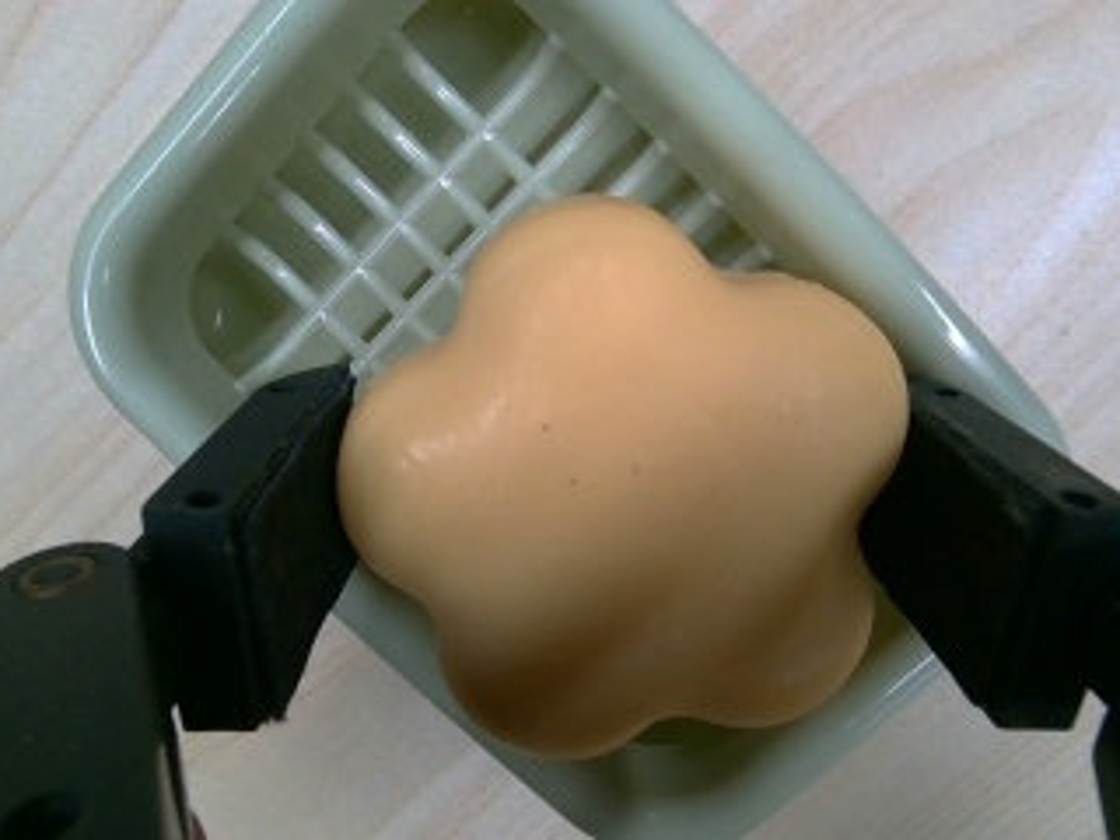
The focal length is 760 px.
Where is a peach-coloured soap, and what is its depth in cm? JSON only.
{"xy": [621, 453], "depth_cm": 7.0}
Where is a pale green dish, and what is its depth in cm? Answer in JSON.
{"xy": [379, 124], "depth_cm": 10.7}
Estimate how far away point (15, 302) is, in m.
0.130
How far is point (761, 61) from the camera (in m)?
0.118
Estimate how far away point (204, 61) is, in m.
0.122
